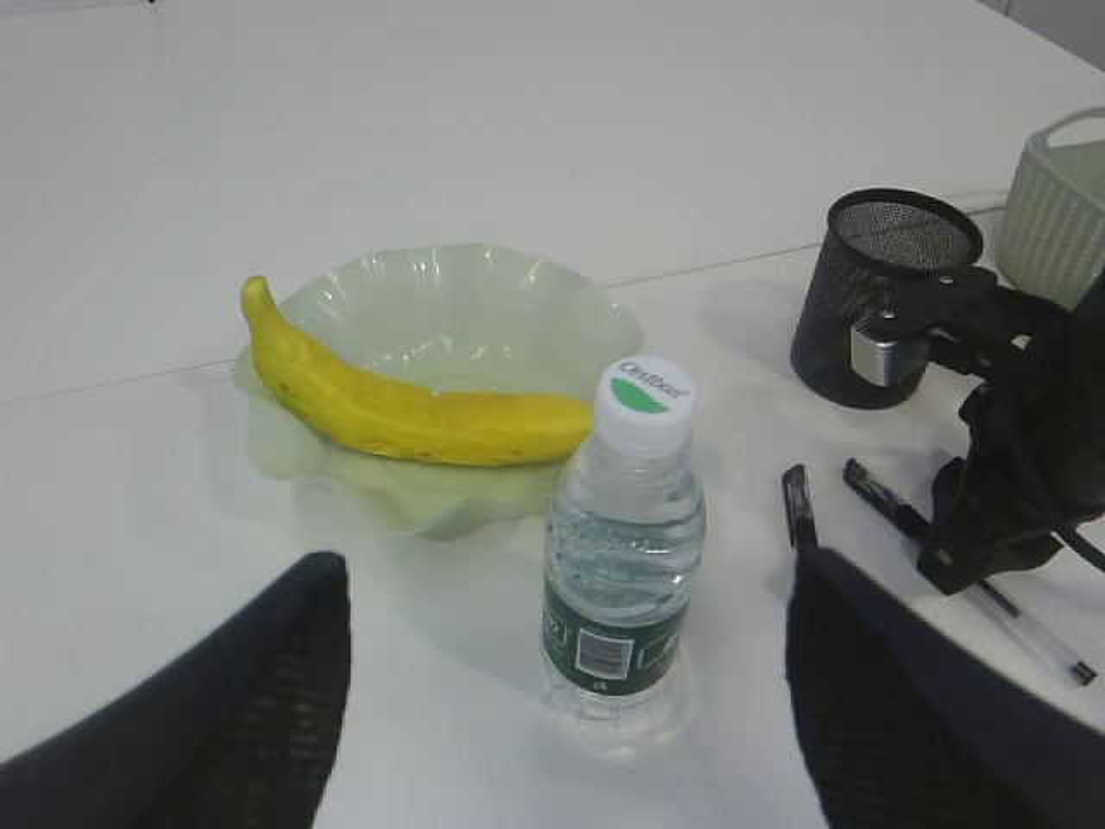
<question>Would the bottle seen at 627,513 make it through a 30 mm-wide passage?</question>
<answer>No</answer>
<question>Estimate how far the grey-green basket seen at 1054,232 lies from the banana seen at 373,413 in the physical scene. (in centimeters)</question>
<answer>45.2</answer>
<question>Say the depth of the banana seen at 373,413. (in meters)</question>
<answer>0.454</answer>
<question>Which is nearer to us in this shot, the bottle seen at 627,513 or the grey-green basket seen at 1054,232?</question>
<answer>bottle</answer>
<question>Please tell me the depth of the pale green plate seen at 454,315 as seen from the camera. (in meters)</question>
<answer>0.535</answer>
